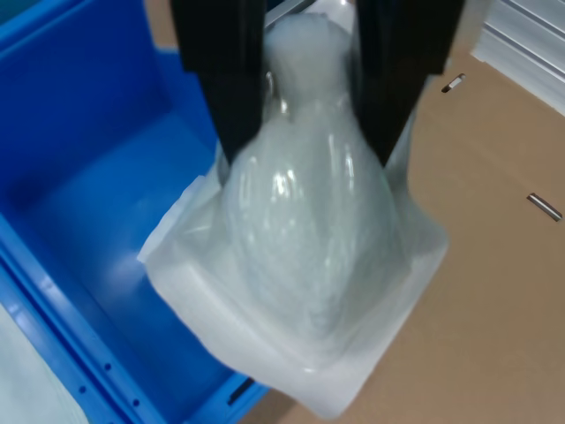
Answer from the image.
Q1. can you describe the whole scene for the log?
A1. Two dark gripper fingers reach in from the top and pinch a glossy, whitish plastic-wrapped package. An open blue container is on the left, with a brown surface on the right. Part of a ridged silver-grey item shows in the upper right corner.

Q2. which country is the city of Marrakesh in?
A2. Marrakesh is in Morocco.

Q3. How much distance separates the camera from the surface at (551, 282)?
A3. Approx. 0.381 m.

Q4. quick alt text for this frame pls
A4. Black gripper fingers holding a translucent white package

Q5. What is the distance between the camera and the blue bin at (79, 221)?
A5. Approx. 0.381 m.

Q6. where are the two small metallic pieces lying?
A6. They're on the flat brown surface on the right side of the photo.

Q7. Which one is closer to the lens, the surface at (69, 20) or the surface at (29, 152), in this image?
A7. The surface at (69, 20).

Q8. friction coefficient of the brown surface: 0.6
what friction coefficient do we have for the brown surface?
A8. The brown surface's friction coefficient is given as 0.6.

